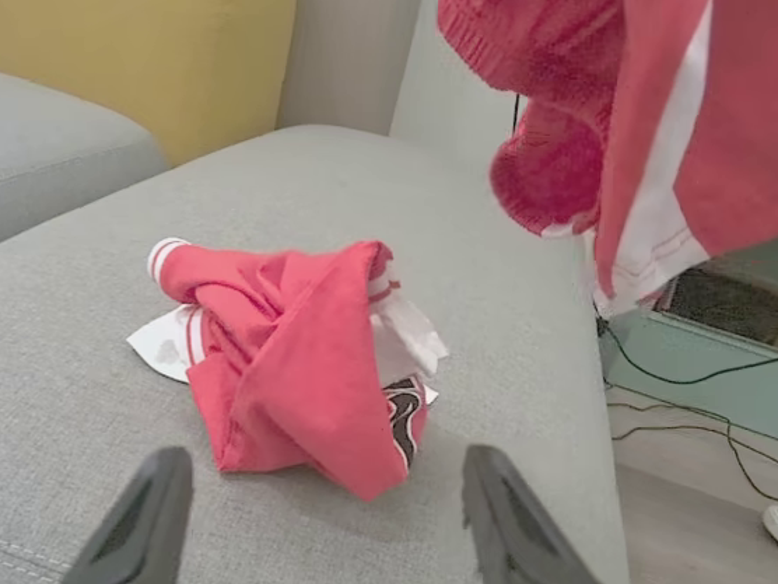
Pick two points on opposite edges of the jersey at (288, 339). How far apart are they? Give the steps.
True span: about 11.4 cm
Edges: (262, 473), (305, 254)
Span in the image = sqrt((305 - 262)^2 + (473 - 254)^2) = 223 px
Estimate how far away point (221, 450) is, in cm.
35.6
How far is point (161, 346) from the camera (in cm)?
41.6
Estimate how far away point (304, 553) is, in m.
0.340
